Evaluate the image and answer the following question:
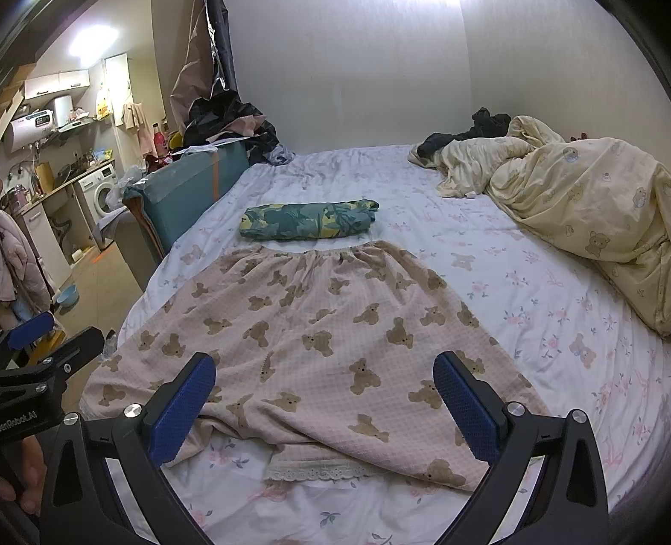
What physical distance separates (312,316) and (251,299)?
0.122m

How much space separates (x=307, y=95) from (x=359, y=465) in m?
1.695

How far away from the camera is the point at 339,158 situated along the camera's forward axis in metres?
1.255

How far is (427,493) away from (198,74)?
1650 mm

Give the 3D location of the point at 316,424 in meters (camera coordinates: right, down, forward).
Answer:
(-0.018, 0.155, 0.237)

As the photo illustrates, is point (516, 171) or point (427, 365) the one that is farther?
point (516, 171)

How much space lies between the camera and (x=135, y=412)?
0.058 metres

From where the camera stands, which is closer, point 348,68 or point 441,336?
point 441,336

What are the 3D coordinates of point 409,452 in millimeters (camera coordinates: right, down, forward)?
(77, 179, 211)

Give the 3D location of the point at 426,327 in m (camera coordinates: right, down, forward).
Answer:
(0.130, 0.078, 0.353)

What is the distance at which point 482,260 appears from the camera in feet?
1.534

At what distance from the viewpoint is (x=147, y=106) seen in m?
2.012

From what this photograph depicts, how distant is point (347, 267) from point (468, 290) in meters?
0.222

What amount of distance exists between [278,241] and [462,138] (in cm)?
110.0

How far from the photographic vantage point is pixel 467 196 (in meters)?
0.746

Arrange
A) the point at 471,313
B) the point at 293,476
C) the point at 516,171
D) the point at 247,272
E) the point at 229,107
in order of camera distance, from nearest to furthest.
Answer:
the point at 293,476 → the point at 471,313 → the point at 247,272 → the point at 516,171 → the point at 229,107

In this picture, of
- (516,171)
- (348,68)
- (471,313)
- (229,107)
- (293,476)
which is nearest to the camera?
(293,476)

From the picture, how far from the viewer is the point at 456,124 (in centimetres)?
142.3

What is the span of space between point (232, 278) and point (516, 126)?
1.162m

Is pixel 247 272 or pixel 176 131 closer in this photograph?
pixel 247 272

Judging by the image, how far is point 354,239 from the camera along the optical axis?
577 millimetres

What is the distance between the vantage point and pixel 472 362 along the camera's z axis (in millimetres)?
296

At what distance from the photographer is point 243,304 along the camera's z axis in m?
0.435
